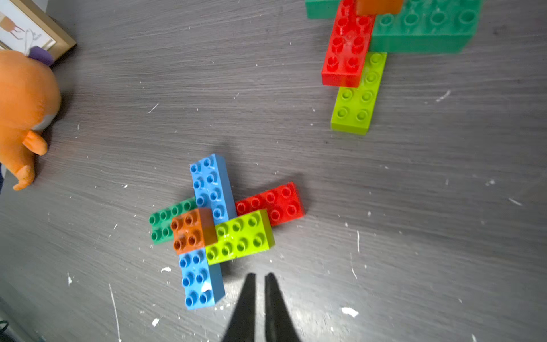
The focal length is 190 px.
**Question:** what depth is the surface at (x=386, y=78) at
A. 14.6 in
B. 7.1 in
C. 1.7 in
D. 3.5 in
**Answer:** B.

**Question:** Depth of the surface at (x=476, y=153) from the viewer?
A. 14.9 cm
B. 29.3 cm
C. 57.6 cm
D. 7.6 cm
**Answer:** A.

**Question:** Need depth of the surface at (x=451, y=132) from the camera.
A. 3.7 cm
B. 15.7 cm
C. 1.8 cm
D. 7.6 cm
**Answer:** B.

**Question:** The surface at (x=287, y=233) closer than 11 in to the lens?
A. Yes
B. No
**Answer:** A.

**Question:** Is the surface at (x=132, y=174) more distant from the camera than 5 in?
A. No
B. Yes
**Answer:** B.

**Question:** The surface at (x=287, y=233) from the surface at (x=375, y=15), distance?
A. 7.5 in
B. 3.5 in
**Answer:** A.

